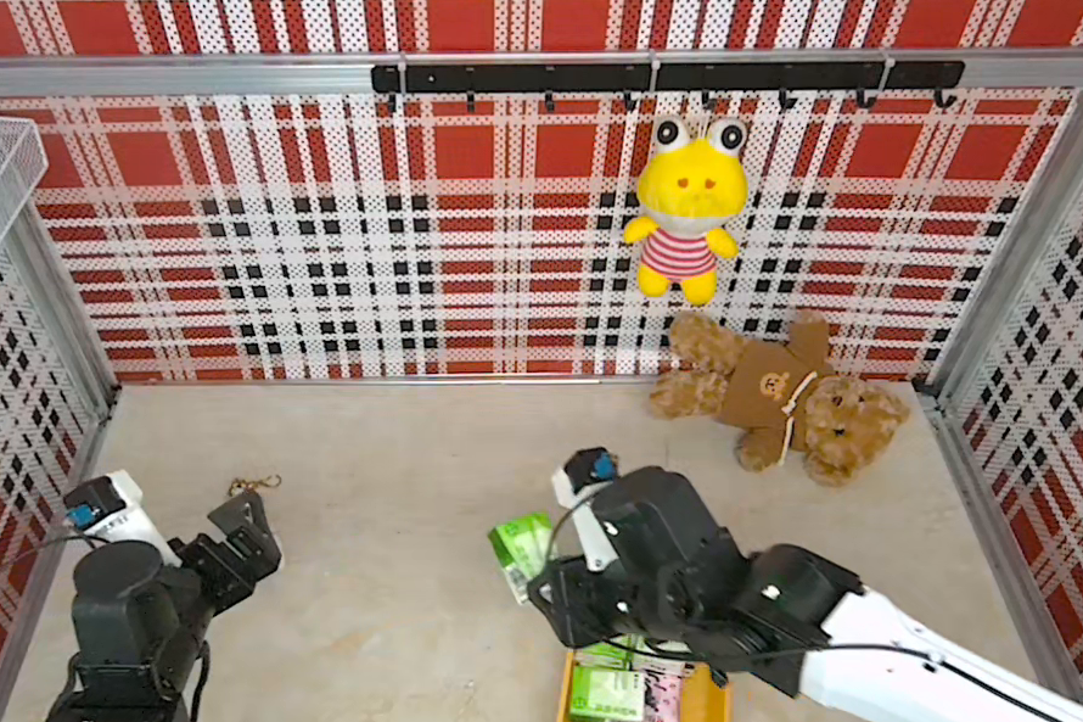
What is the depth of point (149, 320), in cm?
120.5
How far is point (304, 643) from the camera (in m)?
0.989
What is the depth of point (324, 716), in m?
0.928
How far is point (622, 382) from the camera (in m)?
1.282
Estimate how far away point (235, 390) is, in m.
1.266
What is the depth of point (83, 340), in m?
1.179
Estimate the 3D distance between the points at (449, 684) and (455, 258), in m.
0.532
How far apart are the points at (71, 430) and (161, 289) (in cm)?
23.4
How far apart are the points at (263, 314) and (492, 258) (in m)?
0.321
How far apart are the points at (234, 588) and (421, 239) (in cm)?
56.8
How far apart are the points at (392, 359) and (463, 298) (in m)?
0.152
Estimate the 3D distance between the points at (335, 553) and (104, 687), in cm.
47.5
